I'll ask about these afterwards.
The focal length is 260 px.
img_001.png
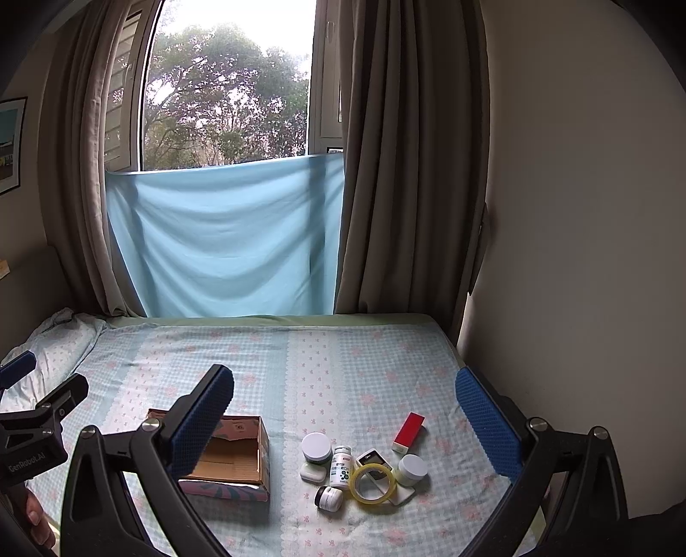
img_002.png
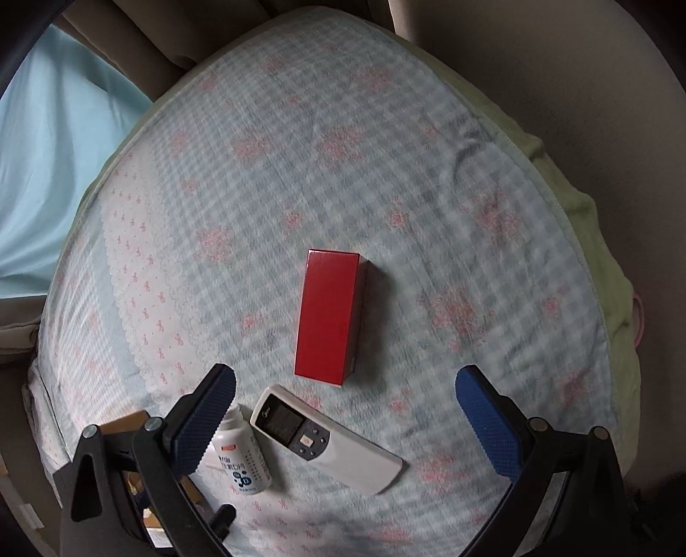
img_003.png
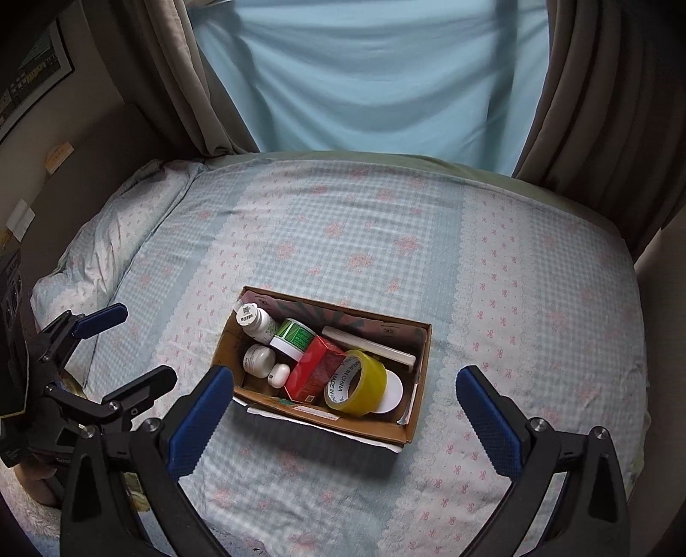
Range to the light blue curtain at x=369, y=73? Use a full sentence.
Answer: In this image, the depth of the light blue curtain at x=369, y=73 is roughly 636 mm.
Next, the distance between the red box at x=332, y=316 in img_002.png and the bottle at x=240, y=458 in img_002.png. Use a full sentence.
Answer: Between the red box at x=332, y=316 in img_002.png and the bottle at x=240, y=458 in img_002.png, the distance is 190 mm.
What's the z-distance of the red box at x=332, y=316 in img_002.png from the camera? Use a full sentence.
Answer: Judging by eye, the red box at x=332, y=316 in img_002.png is 205 mm from the camera.
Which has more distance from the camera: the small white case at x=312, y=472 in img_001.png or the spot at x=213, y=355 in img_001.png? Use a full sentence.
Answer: Given the spot at x=213, y=355 in img_001.png and the small white case at x=312, y=472 in img_001.png, the farther one from the lens is the spot at x=213, y=355 in img_001.png.
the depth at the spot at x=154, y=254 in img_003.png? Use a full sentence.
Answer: The spot at x=154, y=254 in img_003.png sits 658 mm from the camera.
